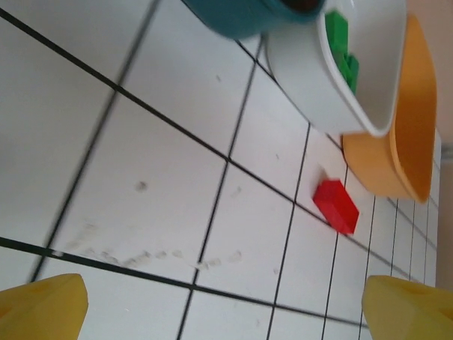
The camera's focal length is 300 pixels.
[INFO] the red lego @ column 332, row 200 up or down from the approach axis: down
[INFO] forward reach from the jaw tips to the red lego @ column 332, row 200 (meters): 0.198
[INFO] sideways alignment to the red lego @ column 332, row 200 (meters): right 0.114
